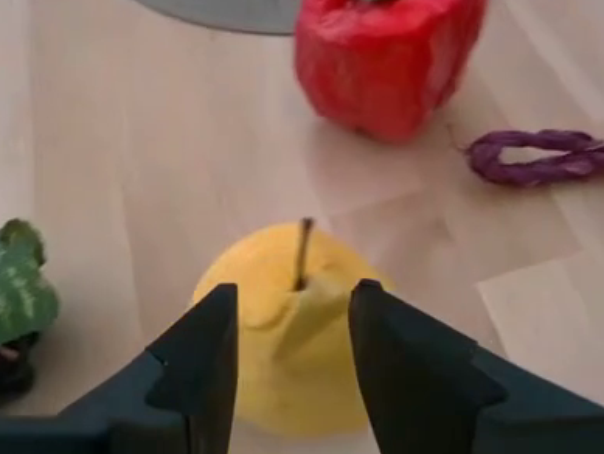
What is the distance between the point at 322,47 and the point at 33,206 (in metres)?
0.172

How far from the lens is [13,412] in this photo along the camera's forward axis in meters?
0.206

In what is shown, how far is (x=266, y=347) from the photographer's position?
130 millimetres

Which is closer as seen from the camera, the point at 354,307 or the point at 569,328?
the point at 354,307

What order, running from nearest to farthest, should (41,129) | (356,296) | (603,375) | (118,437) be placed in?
(118,437), (356,296), (603,375), (41,129)

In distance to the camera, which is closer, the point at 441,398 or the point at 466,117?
the point at 441,398

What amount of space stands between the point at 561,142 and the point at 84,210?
8.83 inches

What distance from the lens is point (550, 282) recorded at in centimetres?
21.1

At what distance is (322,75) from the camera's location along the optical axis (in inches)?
8.08

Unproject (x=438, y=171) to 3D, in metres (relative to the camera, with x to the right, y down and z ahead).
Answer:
(0.062, -0.026, 0.239)

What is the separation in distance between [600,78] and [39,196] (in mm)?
287

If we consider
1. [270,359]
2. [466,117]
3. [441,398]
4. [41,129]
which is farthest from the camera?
[41,129]

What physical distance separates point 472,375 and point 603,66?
0.241 m

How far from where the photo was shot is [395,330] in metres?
0.085

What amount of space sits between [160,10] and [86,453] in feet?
1.053

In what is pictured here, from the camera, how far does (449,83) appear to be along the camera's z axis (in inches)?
8.42

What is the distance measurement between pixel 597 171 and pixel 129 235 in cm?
21.3

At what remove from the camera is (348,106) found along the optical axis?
0.704 ft

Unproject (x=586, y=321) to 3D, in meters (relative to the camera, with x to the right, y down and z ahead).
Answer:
(0.109, 0.036, 0.203)

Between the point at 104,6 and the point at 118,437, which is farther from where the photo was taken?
the point at 104,6

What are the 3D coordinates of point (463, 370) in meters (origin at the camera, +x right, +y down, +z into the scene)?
(0.022, 0.020, 0.070)

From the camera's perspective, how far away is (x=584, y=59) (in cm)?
25.6

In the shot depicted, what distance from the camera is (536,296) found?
0.209m
